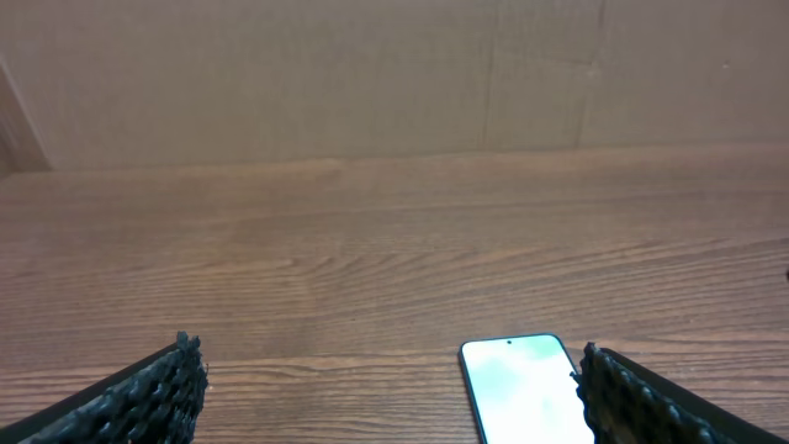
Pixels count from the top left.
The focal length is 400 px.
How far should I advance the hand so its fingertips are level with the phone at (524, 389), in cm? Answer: 11.9
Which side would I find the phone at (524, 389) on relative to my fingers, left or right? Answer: right
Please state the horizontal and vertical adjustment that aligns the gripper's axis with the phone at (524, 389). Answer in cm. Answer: 8.6 to the right and 14.4 down
